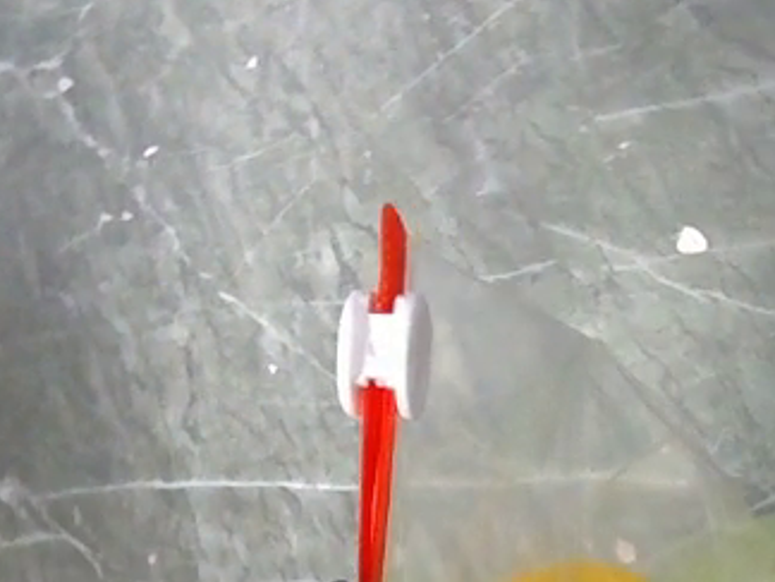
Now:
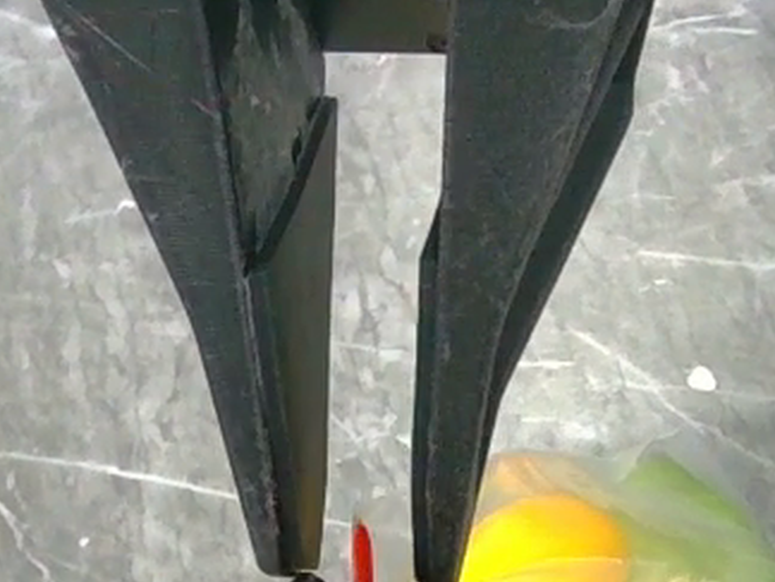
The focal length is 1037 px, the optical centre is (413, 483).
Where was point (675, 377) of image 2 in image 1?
[663, 246]
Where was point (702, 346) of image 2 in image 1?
[683, 203]
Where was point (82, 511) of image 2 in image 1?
[143, 530]
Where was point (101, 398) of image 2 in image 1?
[132, 417]
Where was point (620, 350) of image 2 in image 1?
[599, 233]
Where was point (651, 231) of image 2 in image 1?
[603, 90]
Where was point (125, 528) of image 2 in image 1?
[183, 537]
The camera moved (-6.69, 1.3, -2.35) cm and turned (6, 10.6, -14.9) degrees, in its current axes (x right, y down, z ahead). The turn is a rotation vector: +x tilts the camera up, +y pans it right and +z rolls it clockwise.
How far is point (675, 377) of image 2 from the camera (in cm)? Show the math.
In image 1: (663, 246)
Lens distortion: small
Without the rotation = (663, 246) rotated by (-6, -10.6, 14.9) degrees = (502, 407)
Disparity in x = 502 - 675 = -173 px
Pixels from centre = 502 - 413 = 89 px
Depth = (focal length · move right - pixels from centre · move ahead) / disparity = (1037 · (-6.69) - 89 · (-2.35)) / (-173) = (-6937.53 - (-209.15)) / (-173) = -6728.38 / (-173) = 38.9 cm
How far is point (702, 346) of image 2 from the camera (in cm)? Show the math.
In image 1: (683, 203)
Lens distortion: small
Without the rotation = (683, 203) rotated by (-6, -10.6, 14.9) degrees = (529, 373)
Disparity in x = 529 - 702 = -173 px
Pixels from centre = 529 - 413 = 116 px
Depth = (focal length · move right - pixels from centre · move ahead) / disparity = (1037 · (-6.69) - 116 · (-2.35)) / (-173) = (-6937.53 - (-272.6)) / (-173) = -6664.93 / (-173) = 38.5 cm
